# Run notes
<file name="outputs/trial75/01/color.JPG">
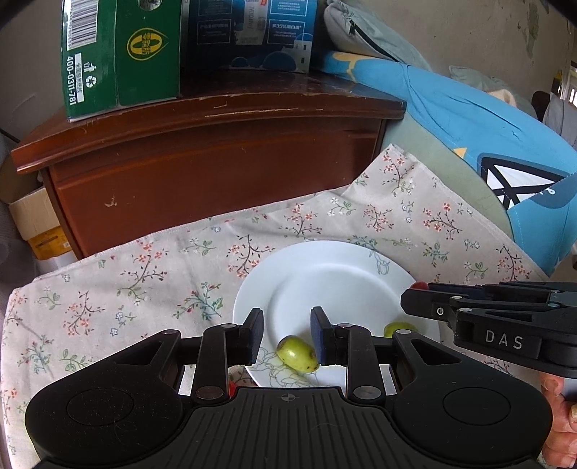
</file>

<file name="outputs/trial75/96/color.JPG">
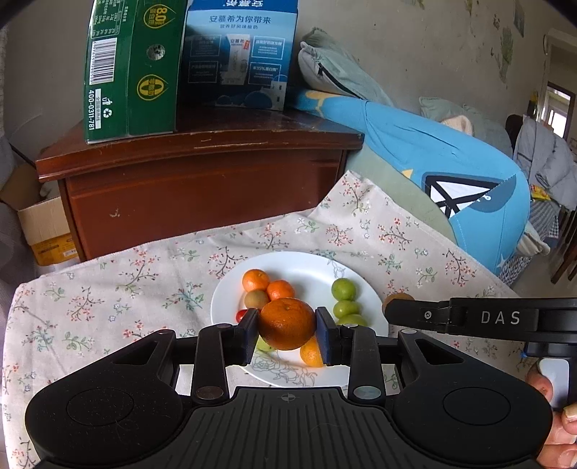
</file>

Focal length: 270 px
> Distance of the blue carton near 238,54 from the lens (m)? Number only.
0.446
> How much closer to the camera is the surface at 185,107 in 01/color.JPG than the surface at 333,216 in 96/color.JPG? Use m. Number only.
0.272
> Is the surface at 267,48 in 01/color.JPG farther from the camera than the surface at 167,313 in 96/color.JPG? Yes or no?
yes
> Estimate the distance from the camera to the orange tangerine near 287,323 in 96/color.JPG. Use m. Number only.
0.137
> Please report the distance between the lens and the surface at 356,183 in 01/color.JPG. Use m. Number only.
0.405
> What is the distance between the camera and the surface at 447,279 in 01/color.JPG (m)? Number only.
0.314
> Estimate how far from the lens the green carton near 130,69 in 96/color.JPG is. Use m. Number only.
0.206
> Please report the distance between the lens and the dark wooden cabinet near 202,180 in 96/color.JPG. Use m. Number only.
0.348
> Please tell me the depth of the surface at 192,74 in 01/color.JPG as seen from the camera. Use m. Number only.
0.363
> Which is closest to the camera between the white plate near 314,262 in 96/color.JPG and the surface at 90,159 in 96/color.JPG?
surface at 90,159 in 96/color.JPG
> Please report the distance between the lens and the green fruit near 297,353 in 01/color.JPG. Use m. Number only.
0.199
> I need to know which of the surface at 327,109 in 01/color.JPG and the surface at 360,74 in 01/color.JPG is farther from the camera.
surface at 360,74 in 01/color.JPG
